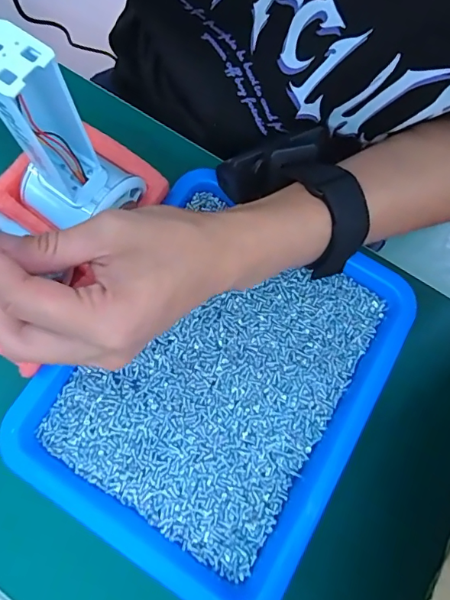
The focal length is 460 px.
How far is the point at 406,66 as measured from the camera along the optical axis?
0.227 m

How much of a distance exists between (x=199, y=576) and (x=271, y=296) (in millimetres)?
161

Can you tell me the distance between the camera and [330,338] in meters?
0.300

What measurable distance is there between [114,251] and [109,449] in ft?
0.443

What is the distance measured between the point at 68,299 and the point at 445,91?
0.212 metres

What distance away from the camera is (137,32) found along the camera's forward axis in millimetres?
397

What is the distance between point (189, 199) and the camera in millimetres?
306

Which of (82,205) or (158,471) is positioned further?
(158,471)

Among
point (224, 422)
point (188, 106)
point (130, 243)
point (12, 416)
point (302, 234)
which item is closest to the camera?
point (130, 243)

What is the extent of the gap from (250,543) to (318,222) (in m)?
0.181

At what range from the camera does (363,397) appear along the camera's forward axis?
11.18 inches

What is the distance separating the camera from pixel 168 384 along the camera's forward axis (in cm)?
29.0

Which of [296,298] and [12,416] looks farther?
[296,298]

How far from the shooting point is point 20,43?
16.0 centimetres

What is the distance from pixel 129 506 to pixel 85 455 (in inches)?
1.48

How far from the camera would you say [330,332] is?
301 millimetres

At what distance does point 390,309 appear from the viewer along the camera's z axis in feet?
0.995

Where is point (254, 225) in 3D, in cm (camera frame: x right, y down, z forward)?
(1.4, -3.7, 22.7)

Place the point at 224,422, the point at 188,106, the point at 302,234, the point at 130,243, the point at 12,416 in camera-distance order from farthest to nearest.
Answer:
1. the point at 188,106
2. the point at 224,422
3. the point at 12,416
4. the point at 302,234
5. the point at 130,243

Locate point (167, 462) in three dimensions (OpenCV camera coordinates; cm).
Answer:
(-3.4, 9.4, 28.1)

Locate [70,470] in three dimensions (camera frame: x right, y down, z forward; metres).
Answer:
(-0.088, 0.096, 0.270)

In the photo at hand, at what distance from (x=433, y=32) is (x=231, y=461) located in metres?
0.247

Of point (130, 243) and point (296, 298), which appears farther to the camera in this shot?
point (296, 298)
